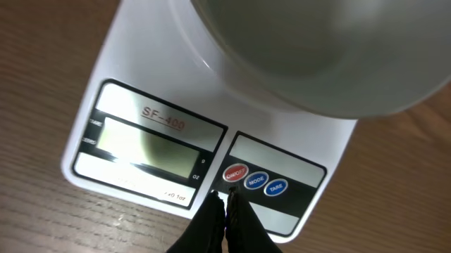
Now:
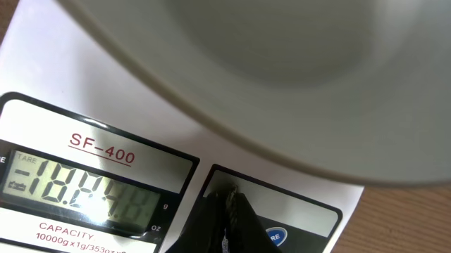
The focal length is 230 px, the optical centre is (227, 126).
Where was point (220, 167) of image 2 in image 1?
[242, 133]
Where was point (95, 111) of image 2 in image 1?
[160, 91]
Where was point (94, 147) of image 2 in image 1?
[158, 116]
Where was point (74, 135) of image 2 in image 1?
[145, 108]
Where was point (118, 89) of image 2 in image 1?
[176, 77]
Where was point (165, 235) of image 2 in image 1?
[201, 182]
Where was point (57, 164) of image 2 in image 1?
[131, 128]
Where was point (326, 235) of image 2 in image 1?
[315, 186]
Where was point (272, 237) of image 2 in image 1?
[276, 186]
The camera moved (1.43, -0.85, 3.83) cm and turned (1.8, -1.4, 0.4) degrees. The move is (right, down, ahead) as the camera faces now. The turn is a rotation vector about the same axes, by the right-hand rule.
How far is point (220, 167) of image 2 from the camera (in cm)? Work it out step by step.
Match in image 1: (242, 133)
Lens distortion: small
With the camera's turn undone = (242, 133) rotated by (-1.8, 1.4, -0.4) degrees = (248, 140)
Disparity in x = 248 - 220 = 28 px
Pixels from centre = 248 - 227 = 21 px
Depth = (focal length * move right - pixels from centre * move ahead) / disparity = (230 * 1.43 - 21 * 3.83) / 28 = (328.9 - 80.43) / 28 = 248.47 / 28 = 8.9 cm
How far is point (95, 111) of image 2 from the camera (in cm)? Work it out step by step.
Match in image 1: (160, 91)
Lens distortion: small
With the camera's turn undone = (160, 91) rotated by (-1.8, 1.4, -0.4) degrees = (166, 99)
Disparity in x = 166 - 95 = 71 px
Pixels from centre = 166 - 227 = -61 px
Depth = (focal length * move right - pixels from centre * move ahead) / disparity = (230 * 1.43 - (-61) * 3.83) / 71 = (328.9 - (-233.63)) / 71 = 562.53 / 71 = 7.9 cm
